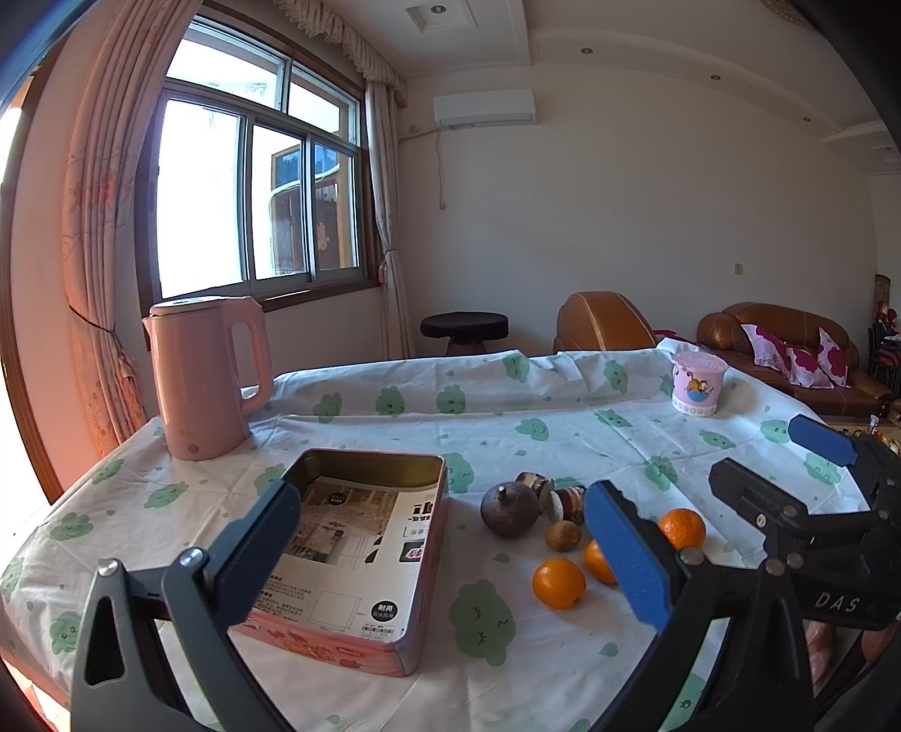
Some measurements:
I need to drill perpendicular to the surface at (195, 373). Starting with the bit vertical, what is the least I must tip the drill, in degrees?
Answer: 88
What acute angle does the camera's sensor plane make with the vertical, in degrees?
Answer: 17
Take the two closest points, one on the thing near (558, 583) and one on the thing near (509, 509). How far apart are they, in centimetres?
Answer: 5.1
